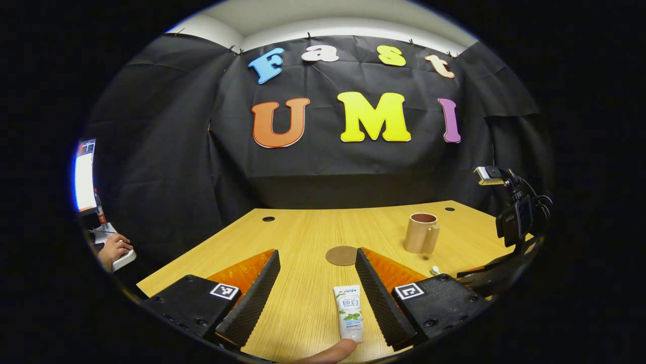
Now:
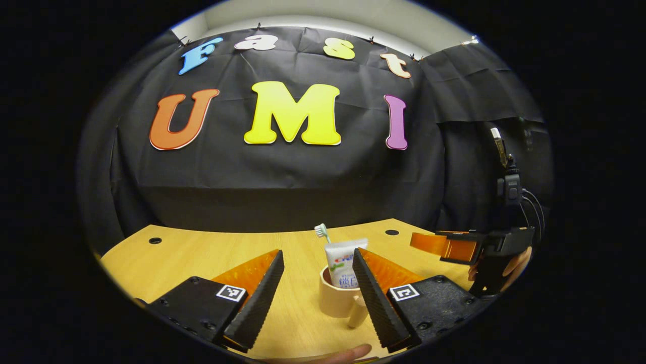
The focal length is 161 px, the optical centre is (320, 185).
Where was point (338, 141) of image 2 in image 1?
[409, 138]
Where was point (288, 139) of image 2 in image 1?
[373, 138]
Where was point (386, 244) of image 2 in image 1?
[446, 218]
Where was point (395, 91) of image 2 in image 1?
[445, 92]
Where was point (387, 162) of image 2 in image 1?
[446, 153]
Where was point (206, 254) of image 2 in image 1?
[319, 221]
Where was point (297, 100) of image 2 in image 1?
[374, 107]
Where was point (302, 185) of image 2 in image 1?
[386, 172]
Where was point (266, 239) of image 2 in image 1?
[359, 214]
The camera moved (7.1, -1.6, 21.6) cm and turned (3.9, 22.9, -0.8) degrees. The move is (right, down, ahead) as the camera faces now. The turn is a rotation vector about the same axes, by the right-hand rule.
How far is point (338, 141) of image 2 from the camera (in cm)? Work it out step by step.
Same point in image 1: (409, 138)
Lens distortion: too large to triangulate
Depth ≈ 59.5 cm
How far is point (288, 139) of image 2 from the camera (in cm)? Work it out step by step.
Same point in image 1: (373, 138)
Lens distortion: too large to triangulate
Depth ≈ 53.3 cm
